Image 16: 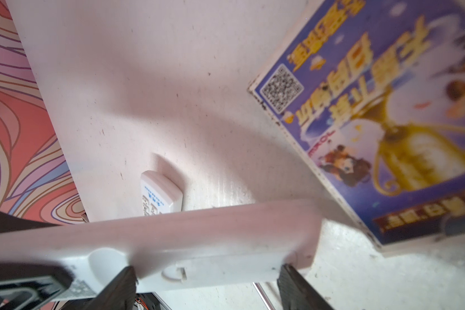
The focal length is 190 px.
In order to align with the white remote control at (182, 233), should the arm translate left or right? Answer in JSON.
{"value": "left"}
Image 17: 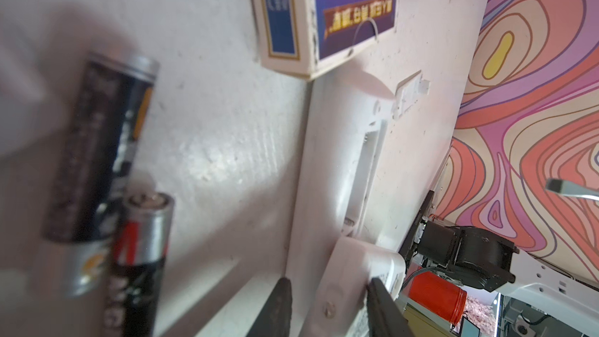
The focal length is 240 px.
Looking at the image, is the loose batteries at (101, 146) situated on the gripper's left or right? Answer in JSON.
{"value": "left"}
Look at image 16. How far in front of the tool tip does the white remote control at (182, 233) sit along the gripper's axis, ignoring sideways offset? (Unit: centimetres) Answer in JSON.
{"value_cm": 0.6}
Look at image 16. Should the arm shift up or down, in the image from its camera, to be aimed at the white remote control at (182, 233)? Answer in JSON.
{"value": "up"}
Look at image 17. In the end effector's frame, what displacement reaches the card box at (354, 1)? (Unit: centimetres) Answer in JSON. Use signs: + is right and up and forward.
{"right_cm": 0.9, "up_cm": 9.4, "forward_cm": 2.2}
